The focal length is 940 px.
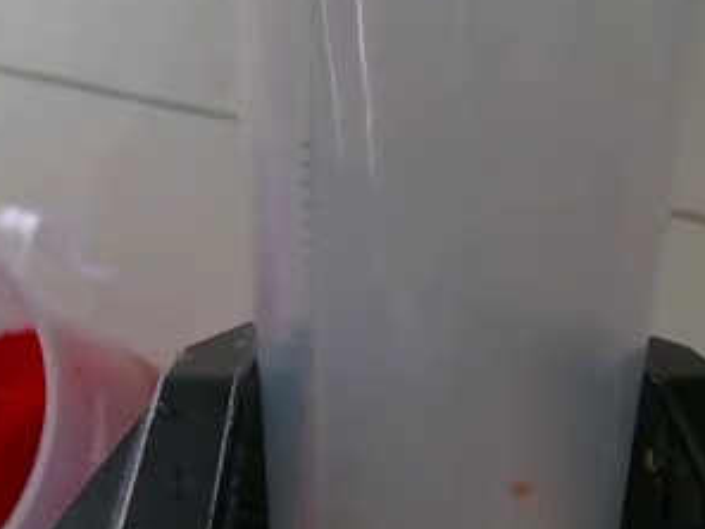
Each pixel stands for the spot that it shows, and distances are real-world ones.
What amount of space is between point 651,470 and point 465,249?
0.077 feet

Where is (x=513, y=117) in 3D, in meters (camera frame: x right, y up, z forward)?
(0.011, 0.010, 0.068)

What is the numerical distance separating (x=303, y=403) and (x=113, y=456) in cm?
1.6

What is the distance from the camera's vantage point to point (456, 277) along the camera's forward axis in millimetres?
69

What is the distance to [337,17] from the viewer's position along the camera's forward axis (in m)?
0.070

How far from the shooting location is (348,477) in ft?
0.248

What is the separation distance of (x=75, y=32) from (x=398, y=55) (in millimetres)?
281

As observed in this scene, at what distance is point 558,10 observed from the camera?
0.068 m

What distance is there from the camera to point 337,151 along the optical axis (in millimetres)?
71

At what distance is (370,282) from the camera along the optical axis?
71 mm

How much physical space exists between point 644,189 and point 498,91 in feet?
0.052

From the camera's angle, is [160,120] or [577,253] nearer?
[577,253]

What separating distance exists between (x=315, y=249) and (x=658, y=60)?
0.031 meters

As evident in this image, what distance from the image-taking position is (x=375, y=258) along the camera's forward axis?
71 millimetres

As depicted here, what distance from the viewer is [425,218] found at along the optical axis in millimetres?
69

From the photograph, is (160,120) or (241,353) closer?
(241,353)

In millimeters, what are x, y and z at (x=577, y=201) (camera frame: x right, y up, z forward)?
(16, 4, 68)

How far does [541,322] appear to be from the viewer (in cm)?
6.9

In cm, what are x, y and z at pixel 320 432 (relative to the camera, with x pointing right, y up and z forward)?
(-0.3, -1.4, 7.6)

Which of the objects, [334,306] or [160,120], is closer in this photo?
[334,306]

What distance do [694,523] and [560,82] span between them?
1.27 inches
